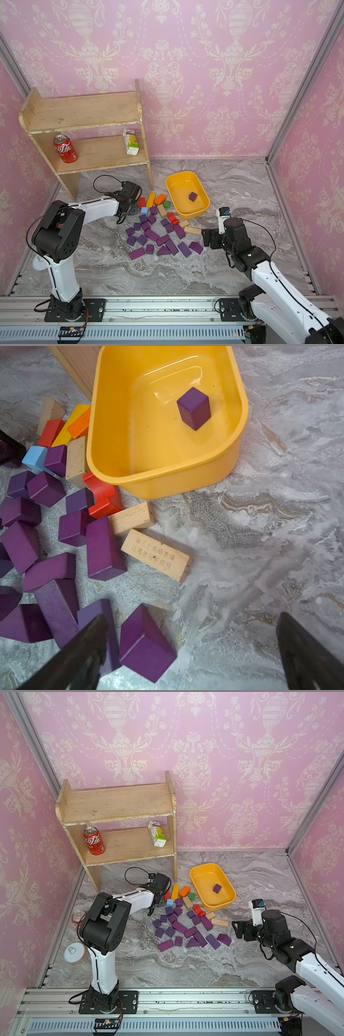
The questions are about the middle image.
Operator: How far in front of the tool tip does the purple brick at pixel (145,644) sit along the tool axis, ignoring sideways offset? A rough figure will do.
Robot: 4 centimeters.
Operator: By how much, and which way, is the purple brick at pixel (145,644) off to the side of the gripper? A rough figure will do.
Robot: Left 4 centimeters.
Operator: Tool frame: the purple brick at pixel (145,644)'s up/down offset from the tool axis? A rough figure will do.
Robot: Down 7 centimeters.
